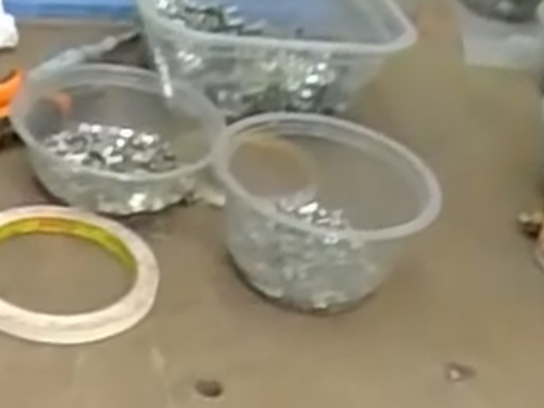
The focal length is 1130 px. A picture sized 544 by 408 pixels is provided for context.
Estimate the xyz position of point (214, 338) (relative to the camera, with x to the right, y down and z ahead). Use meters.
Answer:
(-0.028, 0.065, 0.545)

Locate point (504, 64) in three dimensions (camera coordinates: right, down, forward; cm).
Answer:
(18.1, -10.9, 88.1)

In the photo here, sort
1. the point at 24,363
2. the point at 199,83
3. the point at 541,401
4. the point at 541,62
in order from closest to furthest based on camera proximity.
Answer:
the point at 24,363, the point at 541,401, the point at 199,83, the point at 541,62

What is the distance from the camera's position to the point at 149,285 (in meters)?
0.550

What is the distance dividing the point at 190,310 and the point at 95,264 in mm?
53

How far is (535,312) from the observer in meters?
0.608

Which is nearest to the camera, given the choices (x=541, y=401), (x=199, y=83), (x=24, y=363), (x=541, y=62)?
(x=24, y=363)

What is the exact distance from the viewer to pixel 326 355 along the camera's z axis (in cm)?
55.1

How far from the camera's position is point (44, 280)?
0.548 meters

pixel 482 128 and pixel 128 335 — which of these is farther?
pixel 482 128

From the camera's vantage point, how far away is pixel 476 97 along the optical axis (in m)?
0.893

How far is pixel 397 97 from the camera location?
891 mm

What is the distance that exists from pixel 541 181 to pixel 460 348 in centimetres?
15.1

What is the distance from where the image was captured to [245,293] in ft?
1.899

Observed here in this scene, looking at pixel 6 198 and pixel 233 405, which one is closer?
pixel 233 405

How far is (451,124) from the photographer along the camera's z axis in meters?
0.904

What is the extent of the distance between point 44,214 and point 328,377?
0.552 ft

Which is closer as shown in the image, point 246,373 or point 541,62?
point 246,373

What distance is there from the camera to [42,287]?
1.771 feet

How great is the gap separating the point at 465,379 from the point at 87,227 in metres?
0.203

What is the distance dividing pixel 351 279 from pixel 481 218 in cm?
13.8

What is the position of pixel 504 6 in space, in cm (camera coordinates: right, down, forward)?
(19.6, -16.6, 94.8)

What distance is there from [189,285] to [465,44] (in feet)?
1.244
